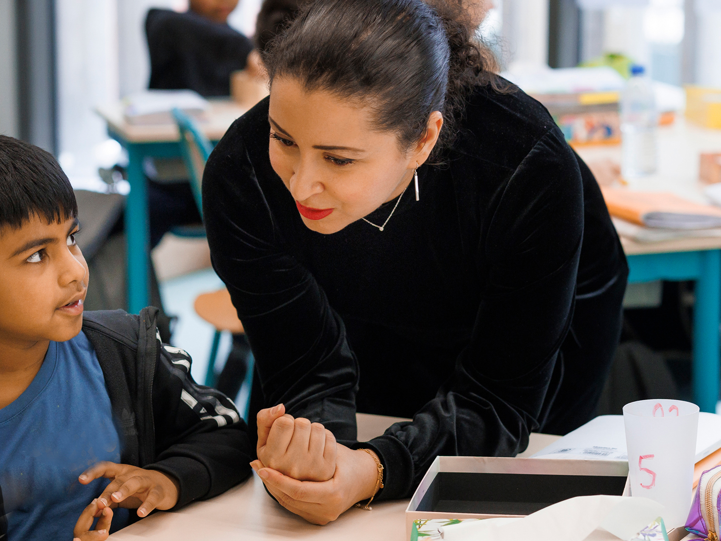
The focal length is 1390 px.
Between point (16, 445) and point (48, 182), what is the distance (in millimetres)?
271

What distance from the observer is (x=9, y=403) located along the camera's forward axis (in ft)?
4.59

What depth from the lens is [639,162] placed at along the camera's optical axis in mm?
3340

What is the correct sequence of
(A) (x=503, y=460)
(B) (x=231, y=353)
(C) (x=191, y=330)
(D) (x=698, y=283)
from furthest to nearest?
(C) (x=191, y=330) > (B) (x=231, y=353) > (D) (x=698, y=283) > (A) (x=503, y=460)

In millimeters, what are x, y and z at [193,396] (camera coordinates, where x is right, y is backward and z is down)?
(-179, -1490, 136)

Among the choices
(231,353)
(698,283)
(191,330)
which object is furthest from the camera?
(191,330)

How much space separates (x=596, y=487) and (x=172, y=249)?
12.7 feet

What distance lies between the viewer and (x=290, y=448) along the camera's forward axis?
128cm

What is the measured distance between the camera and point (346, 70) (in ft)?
4.26

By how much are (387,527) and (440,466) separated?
0.26 ft

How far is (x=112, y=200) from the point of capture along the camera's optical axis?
11.9 feet

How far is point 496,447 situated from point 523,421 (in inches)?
1.9

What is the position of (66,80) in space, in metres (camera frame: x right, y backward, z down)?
(-1.10, -5.13, -0.72)

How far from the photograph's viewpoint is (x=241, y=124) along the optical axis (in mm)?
1474

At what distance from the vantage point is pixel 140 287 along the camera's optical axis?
3.59 metres

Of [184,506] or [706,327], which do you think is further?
[706,327]

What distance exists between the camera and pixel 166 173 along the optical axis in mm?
3843

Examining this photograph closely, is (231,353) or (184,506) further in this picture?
(231,353)

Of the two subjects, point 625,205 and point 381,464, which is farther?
point 625,205

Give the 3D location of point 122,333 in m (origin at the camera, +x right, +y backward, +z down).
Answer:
(-0.26, -1.50, 0.07)

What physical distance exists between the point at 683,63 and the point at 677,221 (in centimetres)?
191

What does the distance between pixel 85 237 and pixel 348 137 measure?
2.21 m

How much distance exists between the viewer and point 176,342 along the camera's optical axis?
4187 millimetres
